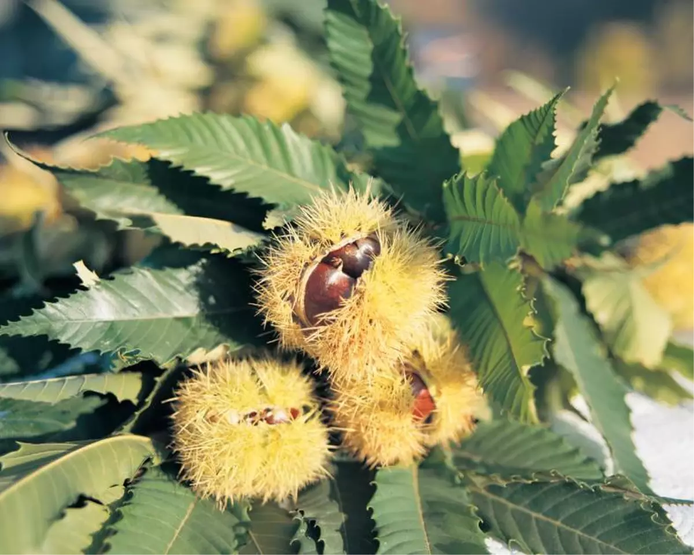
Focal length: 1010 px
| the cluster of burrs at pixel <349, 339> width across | 0.13 m |
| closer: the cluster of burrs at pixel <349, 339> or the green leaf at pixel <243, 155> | the cluster of burrs |
